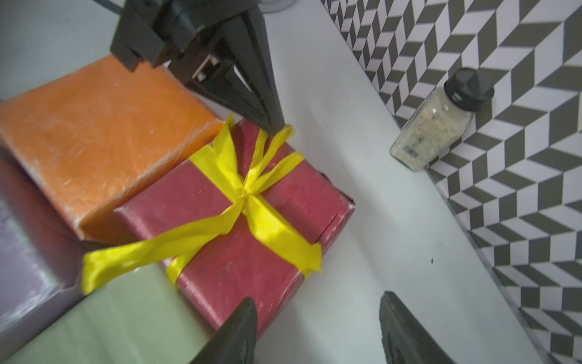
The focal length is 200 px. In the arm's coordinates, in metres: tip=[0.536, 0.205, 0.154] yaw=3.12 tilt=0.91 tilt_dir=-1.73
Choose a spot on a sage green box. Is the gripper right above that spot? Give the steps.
Sage green box: at (110, 315)
Going straight down, the gripper lands at: (285, 296)
Error right in the image ≈ -0.122 m
Error up in the image ≈ -0.012 m
Image right, in the arm's axes = (cos(yaw), sin(yaw)) = (cos(3.12), sin(3.12)) = (-1.000, 0.022)
Image up, in the arm's axes = (-sin(yaw), cos(yaw)) = (-0.022, -1.000)
Move = error right × image right + error up × image up = -0.122 × (-1.000, 0.022) + (-0.012) × (-0.022, -1.000) = (0.122, 0.009) m
Target = tip + move = (0.536, 0.205) + (0.122, 0.009) = (0.658, 0.214) m
Distance to move = √(0.122² + 0.009²) = 0.122 m
Lined up (within 0.02 m)? 0.122 ≥ 0.02, so no
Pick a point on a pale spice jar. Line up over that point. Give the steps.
Pale spice jar: at (434, 126)
Going straight down, the gripper lands at: (285, 296)
Error right in the image ≈ 0.174 m
Error up in the image ≈ 0.174 m
Image right, in the arm's axes = (cos(yaw), sin(yaw)) = (cos(3.12), sin(3.12)) = (-1.000, 0.022)
Image up, in the arm's axes = (-sin(yaw), cos(yaw)) = (-0.022, -1.000)
Move = error right × image right + error up × image up = 0.174 × (-1.000, 0.022) + 0.174 × (-0.022, -1.000) = (-0.178, -0.170) m
Target = tip + move = (0.536, 0.205) + (-0.178, -0.170) = (0.358, 0.035) m
Distance to move = √((-0.178)² + (-0.170)²) = 0.246 m
Lined up before the move (within 0.02 m)? 0.246 ≥ 0.02, so no
